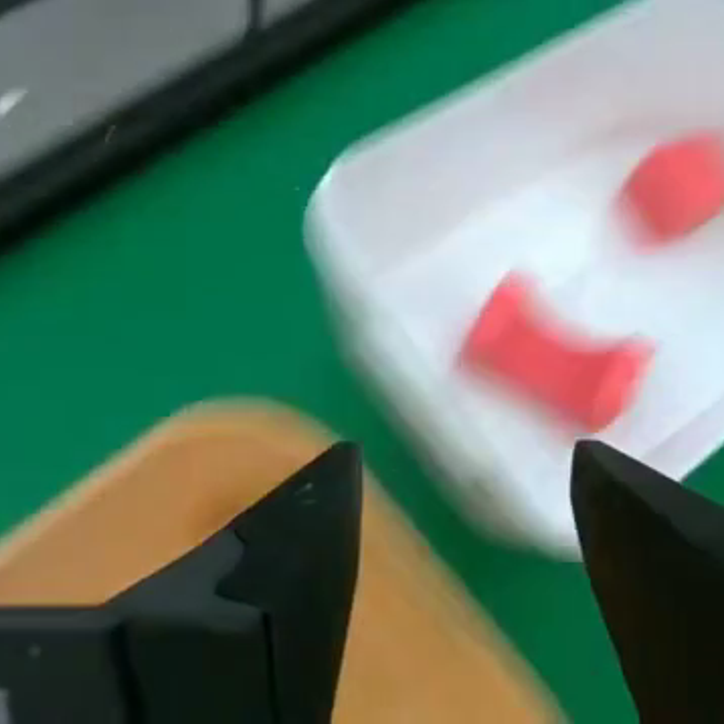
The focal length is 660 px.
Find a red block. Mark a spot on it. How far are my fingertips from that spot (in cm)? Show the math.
Where the fingertips would meet: at (462, 480), depth ≈ 11.0 cm
Red block: at (579, 373), depth ≈ 23.8 cm
Ahead = object depth - fingertip depth = 23.8 - 11.0 = 12.8 cm
Right of the fingertips ≈ 5.5 cm
Down from the fingertips ≈ -1.6 cm
Distance = √(ahead² + right² + down²) = √(12.8² + 5.5² + (-1.6)²) = 14.0 cm
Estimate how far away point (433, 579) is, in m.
0.158
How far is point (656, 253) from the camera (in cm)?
28.8
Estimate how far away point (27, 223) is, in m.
0.260
